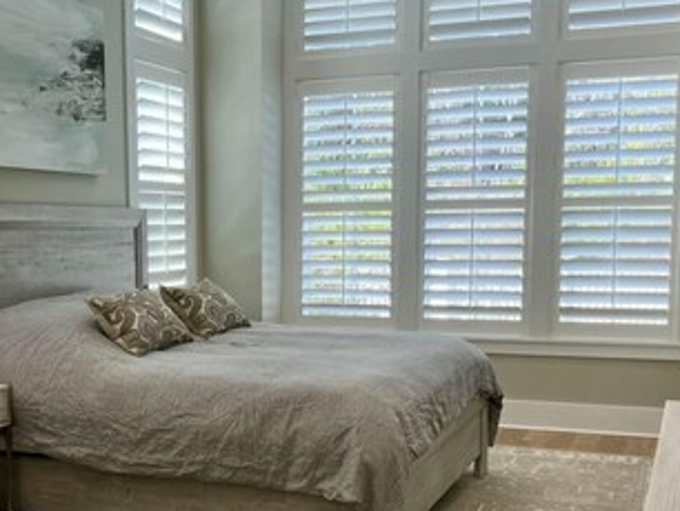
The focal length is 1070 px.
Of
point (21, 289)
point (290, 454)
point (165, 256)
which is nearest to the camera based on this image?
point (290, 454)

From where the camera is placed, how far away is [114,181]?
18.6ft

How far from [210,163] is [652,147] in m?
2.61

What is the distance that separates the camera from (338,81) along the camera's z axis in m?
6.95

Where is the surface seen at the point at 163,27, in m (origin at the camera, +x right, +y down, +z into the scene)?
(-1.03, -1.32, 6.29)

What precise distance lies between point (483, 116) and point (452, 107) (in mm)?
199

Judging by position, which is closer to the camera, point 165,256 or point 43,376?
point 43,376

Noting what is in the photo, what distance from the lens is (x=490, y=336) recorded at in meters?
6.64

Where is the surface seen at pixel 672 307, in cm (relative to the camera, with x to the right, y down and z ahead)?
(189, 31, 633)

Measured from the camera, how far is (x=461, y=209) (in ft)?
22.0

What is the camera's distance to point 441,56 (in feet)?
22.0

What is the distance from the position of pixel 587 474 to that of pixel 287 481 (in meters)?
2.25

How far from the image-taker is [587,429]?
6.49 metres

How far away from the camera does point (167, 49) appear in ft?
20.8

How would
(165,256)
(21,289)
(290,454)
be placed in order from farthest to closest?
1. (165,256)
2. (21,289)
3. (290,454)

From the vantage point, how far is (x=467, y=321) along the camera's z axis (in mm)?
6706

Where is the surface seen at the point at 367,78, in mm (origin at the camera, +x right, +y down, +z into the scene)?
(162, -1099, 6880)

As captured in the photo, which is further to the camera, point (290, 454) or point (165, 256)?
point (165, 256)

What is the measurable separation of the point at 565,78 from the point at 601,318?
1.42m

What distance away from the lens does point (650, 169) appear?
6.38 m

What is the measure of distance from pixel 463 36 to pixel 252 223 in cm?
169

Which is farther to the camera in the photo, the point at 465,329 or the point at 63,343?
the point at 465,329

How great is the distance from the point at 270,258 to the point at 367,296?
672mm
